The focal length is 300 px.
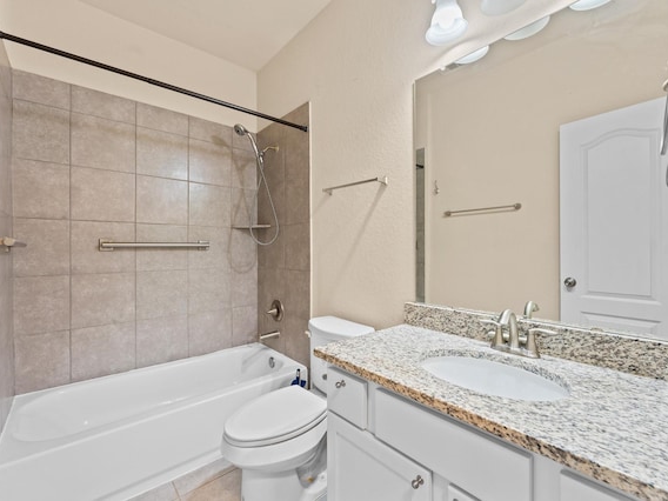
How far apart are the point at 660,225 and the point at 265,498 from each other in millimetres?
1649

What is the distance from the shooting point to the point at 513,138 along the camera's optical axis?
3.58 ft

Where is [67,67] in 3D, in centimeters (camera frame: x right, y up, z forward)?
(-158, 108, 180)

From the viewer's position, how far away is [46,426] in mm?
1618

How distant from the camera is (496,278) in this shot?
114 centimetres

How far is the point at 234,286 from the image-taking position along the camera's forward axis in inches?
97.0

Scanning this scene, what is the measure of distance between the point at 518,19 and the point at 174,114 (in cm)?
212

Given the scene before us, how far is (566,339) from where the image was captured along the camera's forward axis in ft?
3.02

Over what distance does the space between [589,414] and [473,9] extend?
139 centimetres

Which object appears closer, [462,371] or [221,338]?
[462,371]

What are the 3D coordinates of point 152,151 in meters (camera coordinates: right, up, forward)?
(-1.24, 0.68, 2.09)

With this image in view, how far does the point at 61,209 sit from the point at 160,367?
1147 millimetres

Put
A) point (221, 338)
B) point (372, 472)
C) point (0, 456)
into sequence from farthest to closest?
point (221, 338)
point (0, 456)
point (372, 472)

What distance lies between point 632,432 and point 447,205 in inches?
36.0

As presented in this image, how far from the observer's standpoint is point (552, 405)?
65cm

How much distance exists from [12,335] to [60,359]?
0.87 ft

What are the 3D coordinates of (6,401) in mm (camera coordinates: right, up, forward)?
(-1577, -729, 1471)

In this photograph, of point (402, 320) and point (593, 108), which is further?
point (402, 320)

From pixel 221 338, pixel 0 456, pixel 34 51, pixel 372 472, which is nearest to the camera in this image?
pixel 372 472

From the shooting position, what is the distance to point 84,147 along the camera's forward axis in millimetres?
1851

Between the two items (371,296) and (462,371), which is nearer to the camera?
(462,371)

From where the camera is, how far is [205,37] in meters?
2.14

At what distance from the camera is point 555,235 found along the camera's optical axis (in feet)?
3.24
